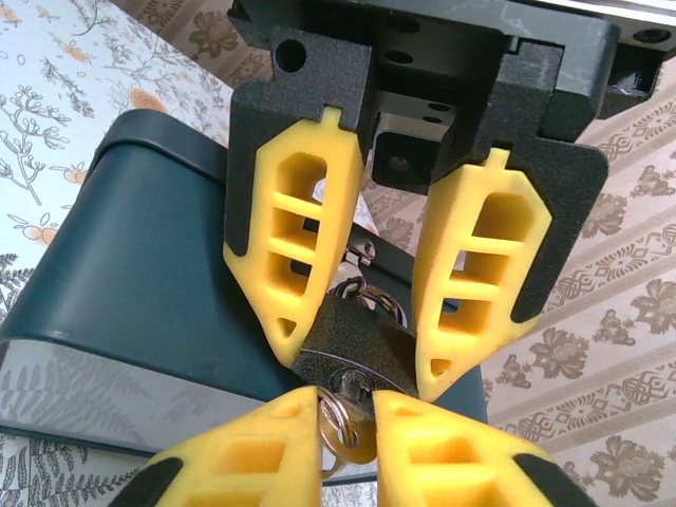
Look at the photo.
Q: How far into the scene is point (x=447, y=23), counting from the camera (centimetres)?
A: 7.2
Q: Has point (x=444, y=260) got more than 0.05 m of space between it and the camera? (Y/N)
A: Y
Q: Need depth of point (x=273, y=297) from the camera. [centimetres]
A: 9.7
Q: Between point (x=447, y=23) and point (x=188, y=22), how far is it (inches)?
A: 23.1
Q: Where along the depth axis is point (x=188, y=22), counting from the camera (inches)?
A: 21.5
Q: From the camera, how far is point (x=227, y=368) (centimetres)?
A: 10.3
